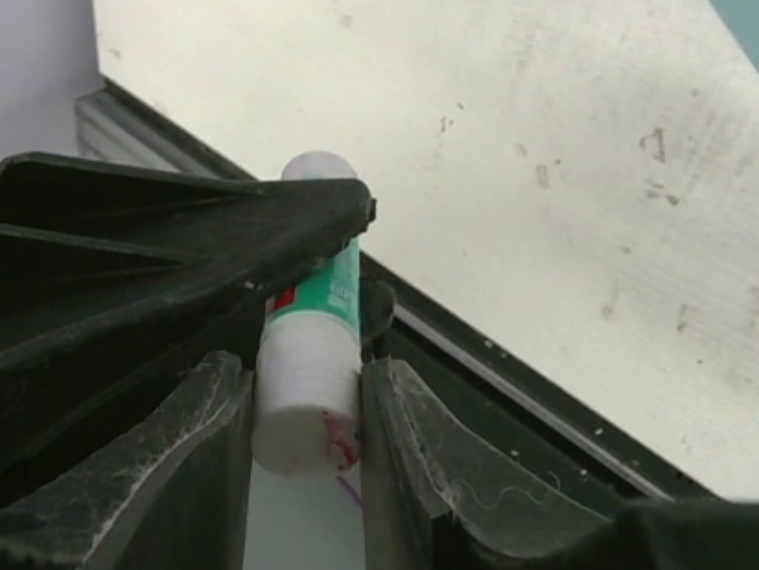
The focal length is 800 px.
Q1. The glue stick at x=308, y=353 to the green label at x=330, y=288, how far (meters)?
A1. approx 0.020 m

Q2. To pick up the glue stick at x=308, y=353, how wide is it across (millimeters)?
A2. Around 19 mm, I'd say.

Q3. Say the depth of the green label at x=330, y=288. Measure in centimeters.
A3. Maybe 16.0 cm.

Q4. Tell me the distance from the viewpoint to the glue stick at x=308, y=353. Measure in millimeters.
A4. Approximately 144 mm.

